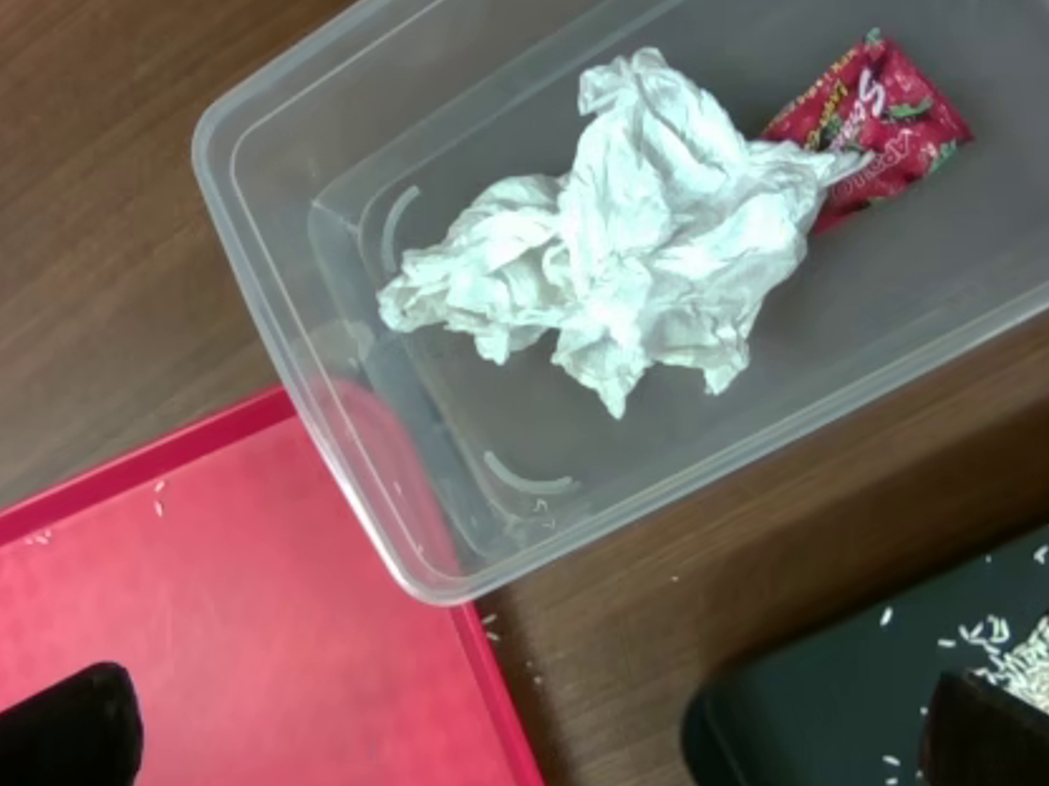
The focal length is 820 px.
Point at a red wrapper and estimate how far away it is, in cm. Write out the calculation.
Position in the image: (871, 109)
Edge pixels: (816, 83), (901, 189)
Apparent span = sqrt((901 - 816)^2 + (189 - 83)^2) = 136 px
True span ≈ 5.2 cm
Distance = focal length * true span / apparent span = 820 * 5.2 / 136 = 31.4 cm
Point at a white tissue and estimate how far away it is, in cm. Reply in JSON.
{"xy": [629, 253], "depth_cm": 30.4}
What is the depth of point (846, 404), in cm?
28.2
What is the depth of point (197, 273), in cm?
38.5
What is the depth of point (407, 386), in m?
0.351
